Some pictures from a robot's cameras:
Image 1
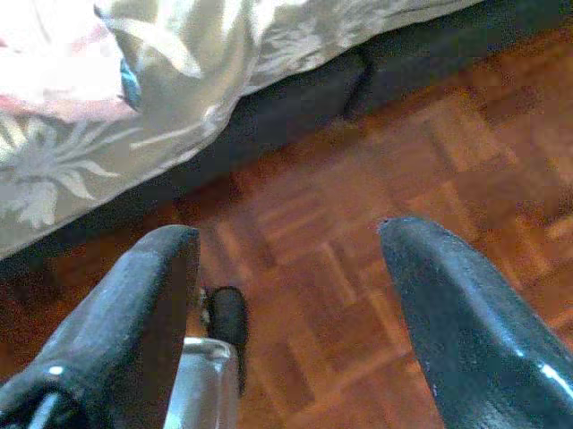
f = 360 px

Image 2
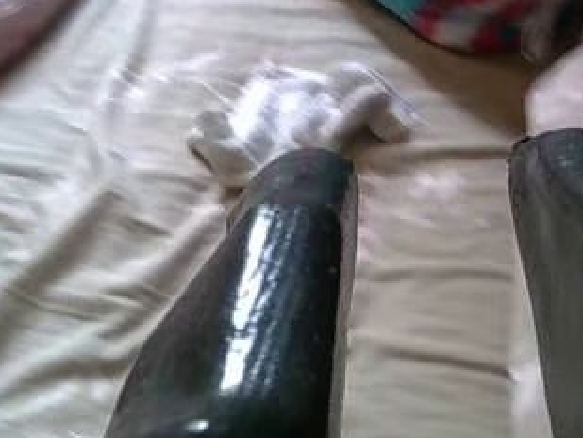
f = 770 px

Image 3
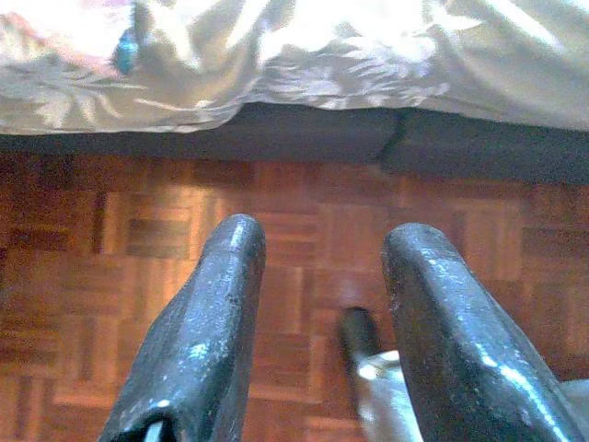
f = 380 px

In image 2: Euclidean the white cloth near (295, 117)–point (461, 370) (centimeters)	29.5
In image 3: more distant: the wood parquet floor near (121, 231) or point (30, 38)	wood parquet floor near (121, 231)
